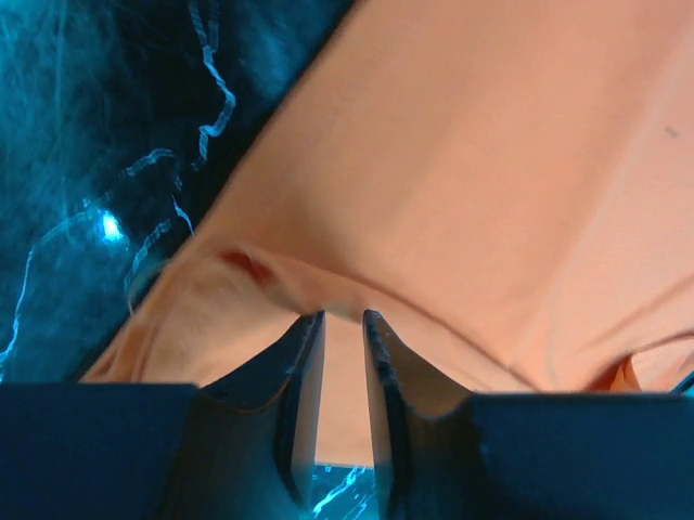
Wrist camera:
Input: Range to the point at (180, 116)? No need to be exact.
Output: 10 cm
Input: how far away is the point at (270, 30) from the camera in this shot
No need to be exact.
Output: 10 cm
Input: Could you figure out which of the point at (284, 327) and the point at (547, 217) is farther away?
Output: the point at (547, 217)
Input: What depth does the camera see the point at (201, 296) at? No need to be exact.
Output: 13 cm
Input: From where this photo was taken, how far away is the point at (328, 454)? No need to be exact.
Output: 24 cm
